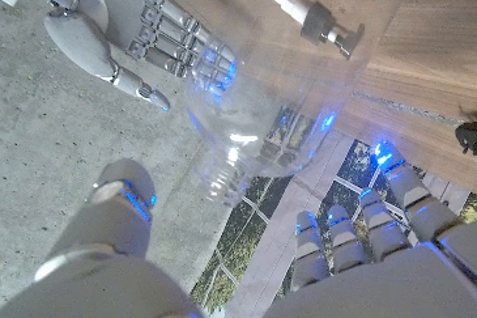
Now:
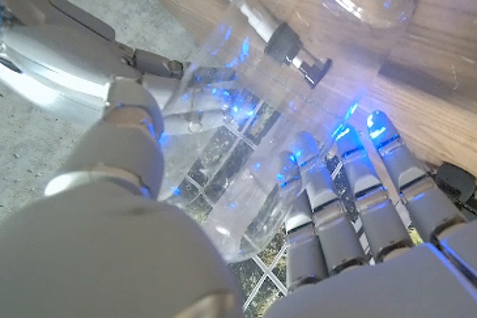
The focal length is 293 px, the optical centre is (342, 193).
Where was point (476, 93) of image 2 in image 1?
out of view
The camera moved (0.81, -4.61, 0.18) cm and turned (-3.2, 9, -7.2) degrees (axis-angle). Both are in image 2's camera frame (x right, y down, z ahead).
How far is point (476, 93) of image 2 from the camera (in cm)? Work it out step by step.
In image 1: out of view, so can't triangulate
Depth ≈ 16.2 cm
